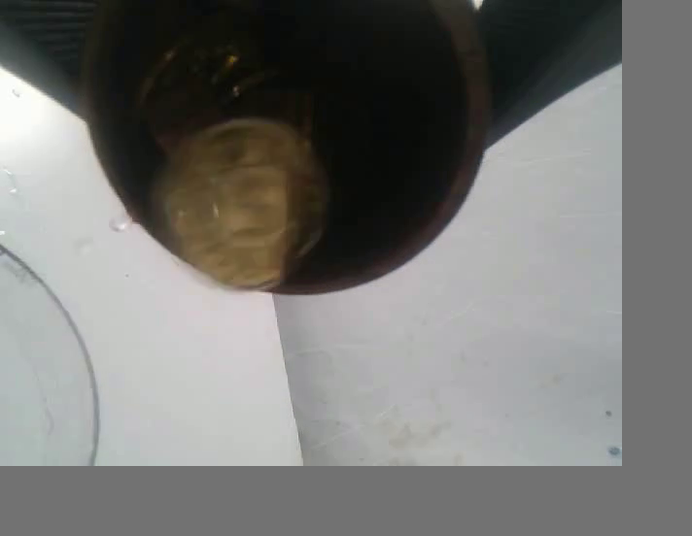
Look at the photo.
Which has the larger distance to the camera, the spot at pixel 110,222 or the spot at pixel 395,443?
The spot at pixel 395,443.

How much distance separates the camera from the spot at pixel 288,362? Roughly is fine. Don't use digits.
Sixty-nine centimetres.

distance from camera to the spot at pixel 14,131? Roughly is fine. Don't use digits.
Forty centimetres.

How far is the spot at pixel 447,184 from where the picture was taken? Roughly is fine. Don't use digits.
Nine centimetres.

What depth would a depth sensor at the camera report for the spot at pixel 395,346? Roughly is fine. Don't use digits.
Sixty-three centimetres.

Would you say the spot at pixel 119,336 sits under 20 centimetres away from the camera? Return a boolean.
False

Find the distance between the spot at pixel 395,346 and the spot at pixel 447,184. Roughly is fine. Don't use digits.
Fifty-six centimetres.

